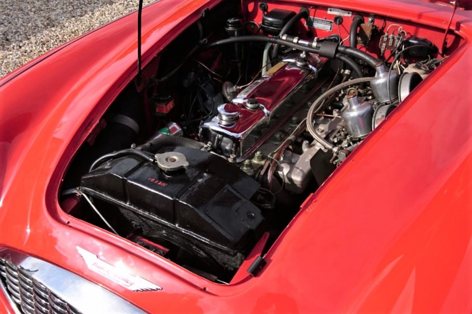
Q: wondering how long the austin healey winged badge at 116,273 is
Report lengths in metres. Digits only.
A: 0.23
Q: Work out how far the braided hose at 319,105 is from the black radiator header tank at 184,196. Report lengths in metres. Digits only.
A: 0.70
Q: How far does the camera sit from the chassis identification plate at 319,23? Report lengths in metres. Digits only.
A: 2.45
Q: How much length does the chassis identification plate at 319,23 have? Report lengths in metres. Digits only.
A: 0.10
